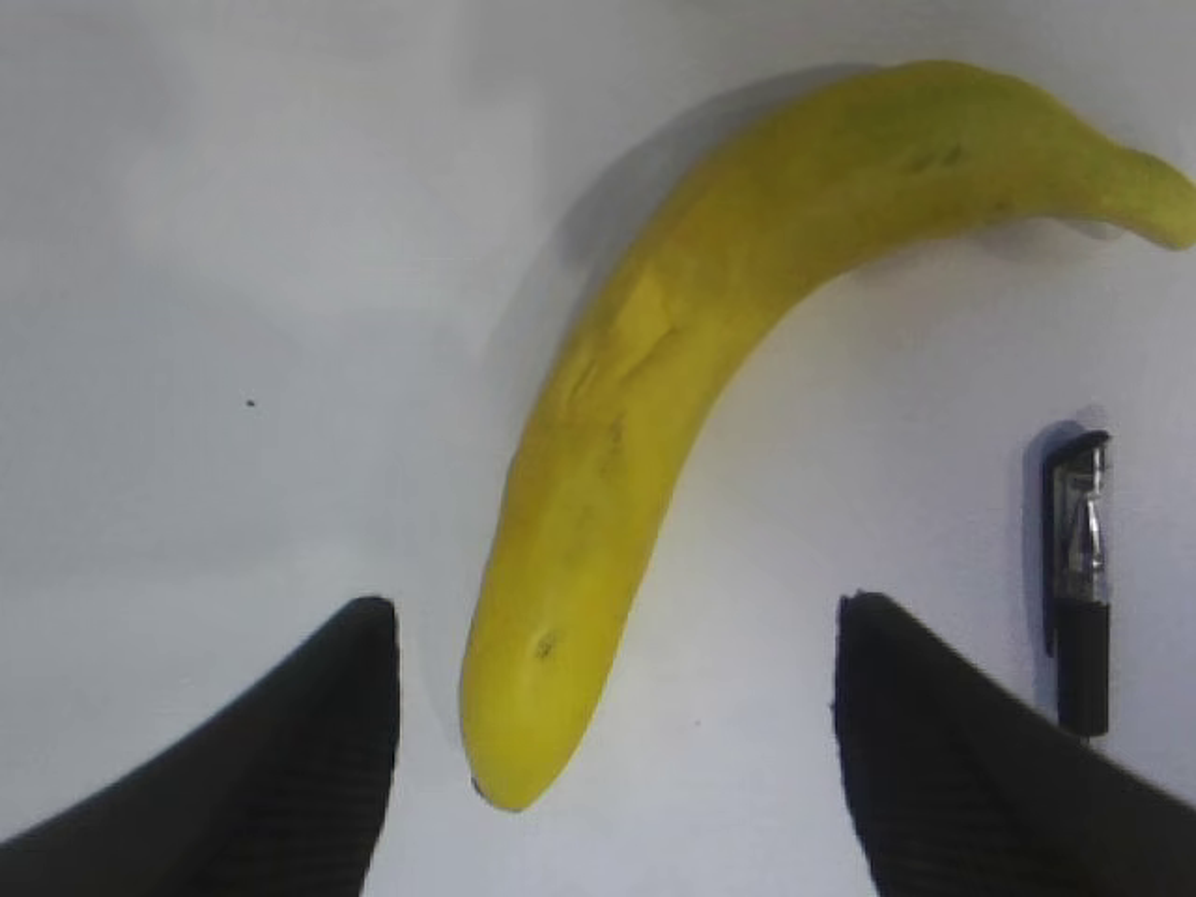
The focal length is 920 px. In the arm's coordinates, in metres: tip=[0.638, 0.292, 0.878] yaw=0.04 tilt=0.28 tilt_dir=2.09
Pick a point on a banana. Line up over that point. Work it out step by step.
Banana: pixel (920, 150)
Going straight down, the gripper lands at: (655, 532)
Offset right in the picture: about 0.048 m
Offset up in the picture: about 0.076 m
Picture right, in the arm's axes = (cos(yaw), sin(yaw)) = (cos(0.04), sin(0.04)) = (0.999, 0.040)
Picture up, in the arm's axes = (-sin(yaw), cos(yaw)) = (-0.040, 0.999)
Move = offset right * picture right + offset up * picture up = 0.048 * (0.999, 0.040) + 0.076 * (-0.040, 0.999) = (0.045, 0.078) m
Target = tip + move = (0.638, 0.292) + (0.045, 0.078) = (0.683, 0.370) m
Length of the move = sqrt(0.045^2 + 0.078^2) = 0.090 m
Lined up to begin with (within 0.02 m)? 0.090 >= 0.02, so no
